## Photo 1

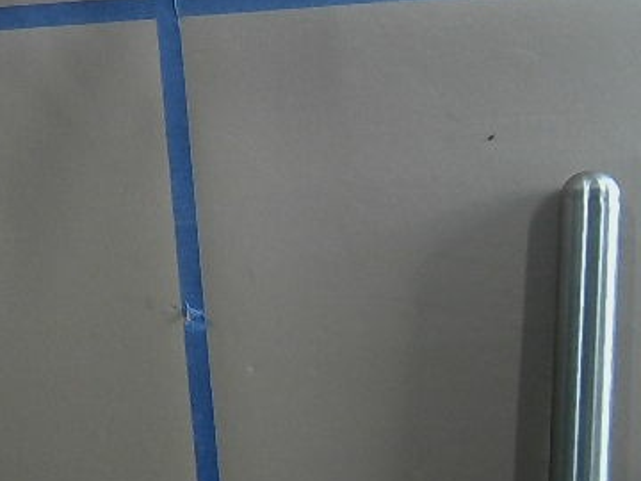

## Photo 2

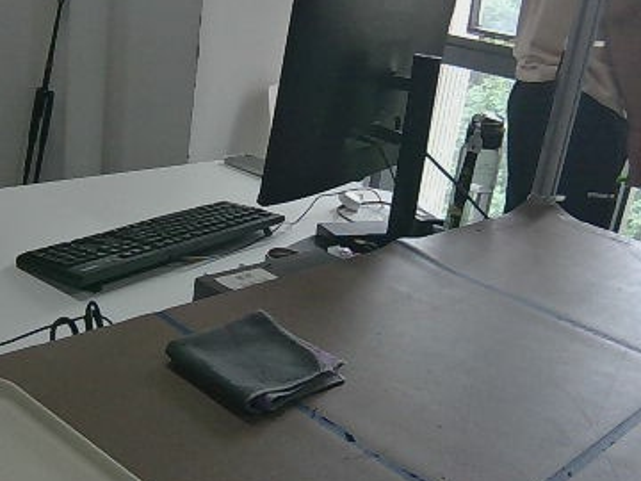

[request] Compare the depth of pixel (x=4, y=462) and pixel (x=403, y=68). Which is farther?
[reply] pixel (x=403, y=68)
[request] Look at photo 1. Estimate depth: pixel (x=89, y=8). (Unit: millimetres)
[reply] Close to 351 mm.
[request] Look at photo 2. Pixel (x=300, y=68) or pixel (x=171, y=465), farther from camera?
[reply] Pixel (x=300, y=68) lies farther out.
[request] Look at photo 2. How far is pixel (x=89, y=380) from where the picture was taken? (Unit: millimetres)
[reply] The camera is 698 mm from pixel (x=89, y=380).
